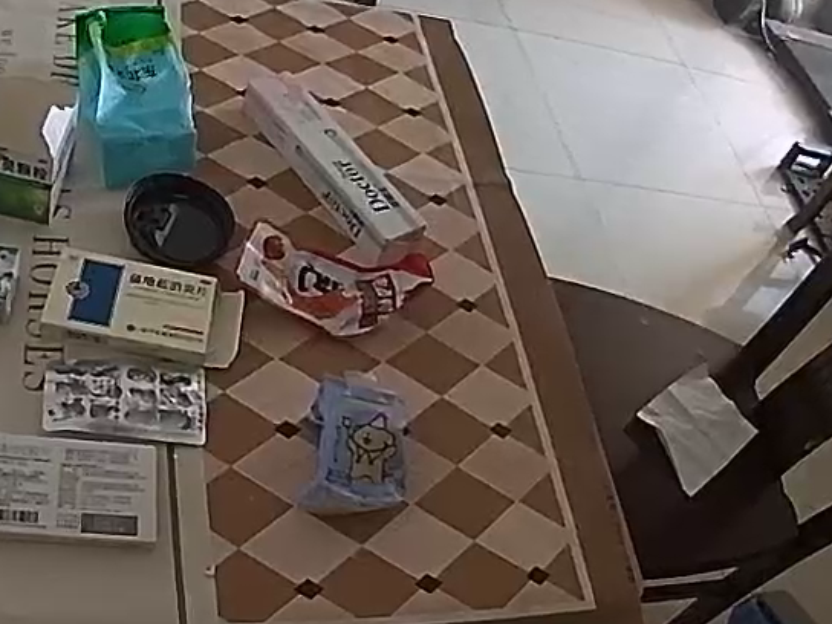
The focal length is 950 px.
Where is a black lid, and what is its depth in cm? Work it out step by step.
Position in the image: (179, 216)
Opposite edges: (125, 204), (235, 241)
Span in pixels = √((235 - 125)² + (241 - 204)²) = 116 px
Real span ≈ 9.0 cm
Depth = focal length × real span / span in pixels = 950 × 9.0 / 116 = 73.7 cm
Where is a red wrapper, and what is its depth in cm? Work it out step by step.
Position in the image: (331, 283)
Opposite edges: (238, 266), (403, 303)
Span in pixels = √((403 - 238)² + (303 - 266)²) = 169 px
Real span ≈ 13.1 cm
Depth = focal length × real span / span in pixels = 950 × 13.1 / 169 = 73.6 cm
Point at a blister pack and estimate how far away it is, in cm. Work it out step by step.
Position in the image: (124, 396)
Opposite edges: (40, 394), (206, 409)
Span in pixels = √((206 - 40)² + (409 - 394)²) = 167 px
Real span ≈ 11.0 cm
Depth = focal length × real span / span in pixels = 950 × 11.0 / 167 = 62.6 cm
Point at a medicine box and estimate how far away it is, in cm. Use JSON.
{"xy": [155, 308], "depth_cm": 64.9}
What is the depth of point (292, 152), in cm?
79.0
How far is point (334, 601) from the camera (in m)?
0.568
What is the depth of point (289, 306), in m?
0.698
